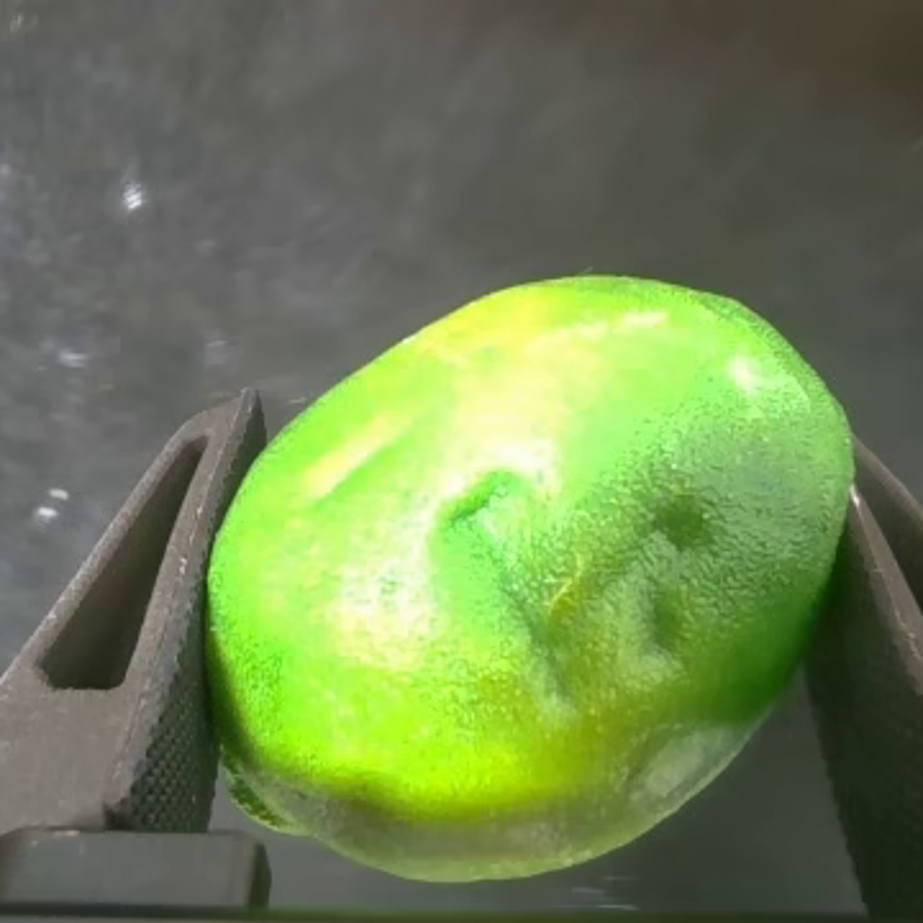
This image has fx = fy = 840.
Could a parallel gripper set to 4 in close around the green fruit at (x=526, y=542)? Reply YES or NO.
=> YES
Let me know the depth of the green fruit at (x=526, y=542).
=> 7.8 cm
